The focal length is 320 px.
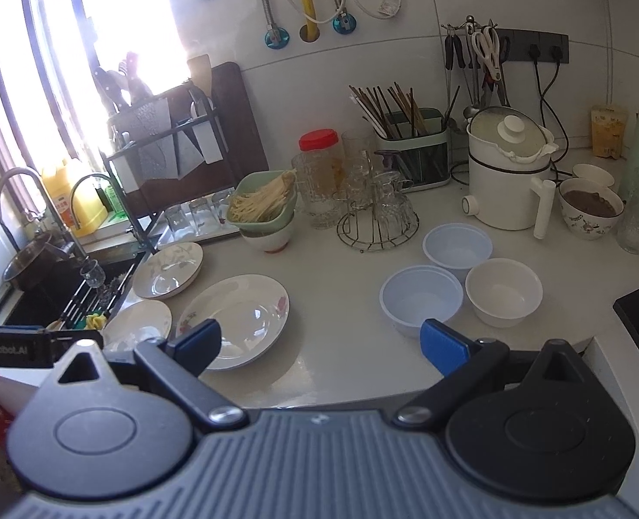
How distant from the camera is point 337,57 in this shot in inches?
24.45

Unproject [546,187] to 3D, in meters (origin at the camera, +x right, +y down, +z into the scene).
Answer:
(0.371, -0.112, 0.414)

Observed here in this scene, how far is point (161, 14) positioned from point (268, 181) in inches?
21.10

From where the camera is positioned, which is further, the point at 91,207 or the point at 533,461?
the point at 91,207

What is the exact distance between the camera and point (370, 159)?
0.65 meters

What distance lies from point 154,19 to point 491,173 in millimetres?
851

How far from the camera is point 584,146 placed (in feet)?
2.32

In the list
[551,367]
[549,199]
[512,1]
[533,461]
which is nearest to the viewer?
[533,461]

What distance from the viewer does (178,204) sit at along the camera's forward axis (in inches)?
29.59

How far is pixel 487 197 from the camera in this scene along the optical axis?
52.9 centimetres

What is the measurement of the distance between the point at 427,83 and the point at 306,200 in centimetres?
41.6

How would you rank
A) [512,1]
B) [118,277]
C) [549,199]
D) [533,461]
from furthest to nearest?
[118,277], [512,1], [549,199], [533,461]

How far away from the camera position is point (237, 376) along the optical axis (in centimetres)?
43.6

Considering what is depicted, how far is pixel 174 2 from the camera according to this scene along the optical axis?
0.51m

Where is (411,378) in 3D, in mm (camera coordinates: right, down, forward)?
(117, 154, 378)

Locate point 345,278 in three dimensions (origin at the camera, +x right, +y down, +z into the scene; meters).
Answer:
(0.044, 0.033, 0.550)

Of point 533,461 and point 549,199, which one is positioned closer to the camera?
point 533,461

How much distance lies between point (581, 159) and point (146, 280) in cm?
122.6

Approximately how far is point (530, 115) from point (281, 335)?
33.11 inches

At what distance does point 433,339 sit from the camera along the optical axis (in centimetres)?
11.8

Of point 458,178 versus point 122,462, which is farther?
point 458,178

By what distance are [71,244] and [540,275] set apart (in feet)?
3.98

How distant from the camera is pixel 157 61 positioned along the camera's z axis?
61.7cm
